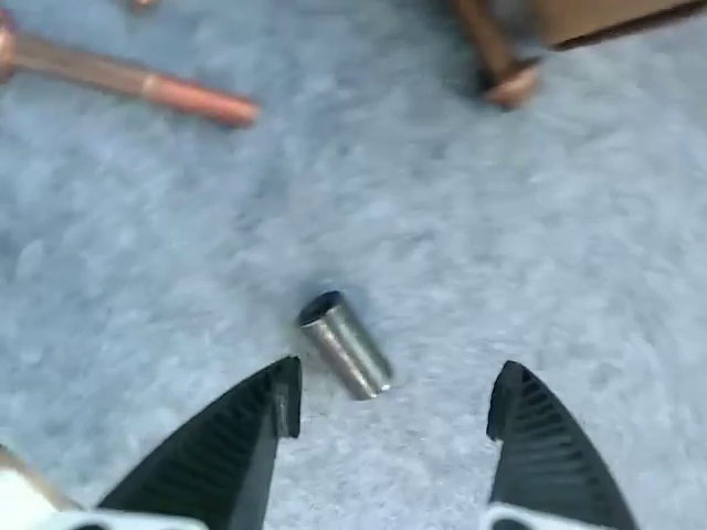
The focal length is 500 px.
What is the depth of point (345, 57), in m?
0.151
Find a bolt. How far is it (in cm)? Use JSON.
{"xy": [122, 75], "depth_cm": 13.5}
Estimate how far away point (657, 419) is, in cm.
21.3
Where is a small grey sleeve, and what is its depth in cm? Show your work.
Pixel: (345, 345)
Edge pixels: (312, 299), (378, 394)
Size in pixels = √((378 − 312)² + (394 − 299)²) = 116 px
Physical size ≈ 4.0 cm
Depth = focal length × physical size ÷ size in pixels = 500 × 4.0 ÷ 116 = 17.2 cm
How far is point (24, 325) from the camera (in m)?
0.158
